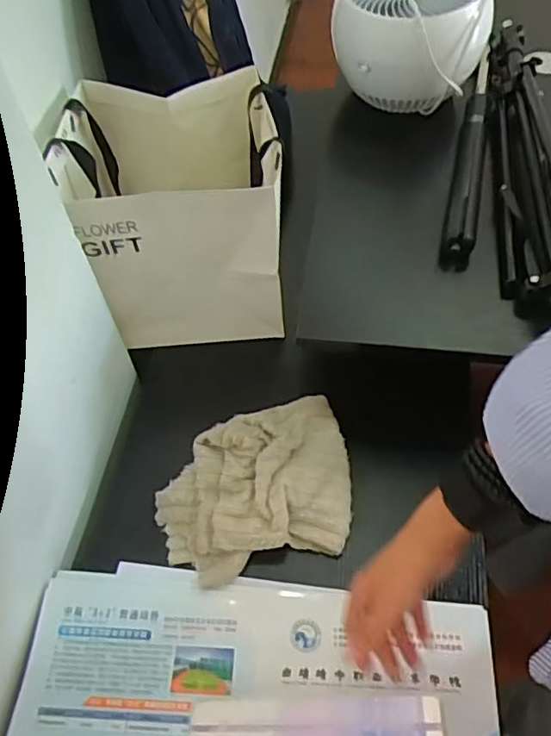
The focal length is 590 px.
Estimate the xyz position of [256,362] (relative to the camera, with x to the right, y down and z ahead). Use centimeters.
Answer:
(-2.4, -0.7, 76.7)

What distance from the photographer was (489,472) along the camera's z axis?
383mm

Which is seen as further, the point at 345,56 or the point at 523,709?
the point at 345,56

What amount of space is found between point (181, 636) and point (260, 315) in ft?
1.192

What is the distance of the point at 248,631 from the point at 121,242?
405mm

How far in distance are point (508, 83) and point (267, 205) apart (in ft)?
1.300

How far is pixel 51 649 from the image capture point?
0.538 m

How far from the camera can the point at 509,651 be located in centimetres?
65.5

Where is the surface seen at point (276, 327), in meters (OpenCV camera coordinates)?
(0.002, -0.050, 0.737)

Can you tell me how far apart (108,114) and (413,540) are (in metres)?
0.606

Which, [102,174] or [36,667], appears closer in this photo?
[36,667]

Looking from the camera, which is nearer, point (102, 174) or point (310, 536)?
point (310, 536)

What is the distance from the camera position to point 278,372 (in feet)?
2.546

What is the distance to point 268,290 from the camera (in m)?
0.685

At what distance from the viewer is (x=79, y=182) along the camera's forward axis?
66.3 centimetres

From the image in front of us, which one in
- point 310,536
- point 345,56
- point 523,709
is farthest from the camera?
point 345,56

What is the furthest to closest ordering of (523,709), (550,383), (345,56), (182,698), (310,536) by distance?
(345,56), (523,709), (310,536), (182,698), (550,383)

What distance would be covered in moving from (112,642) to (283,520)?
0.192 m

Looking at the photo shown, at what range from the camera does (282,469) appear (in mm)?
608

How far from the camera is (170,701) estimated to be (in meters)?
0.515

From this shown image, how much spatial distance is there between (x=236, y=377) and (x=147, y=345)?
0.409ft

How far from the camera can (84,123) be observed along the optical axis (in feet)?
2.336

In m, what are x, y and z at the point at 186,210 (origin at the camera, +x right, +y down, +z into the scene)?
(-0.089, -0.157, 0.587)
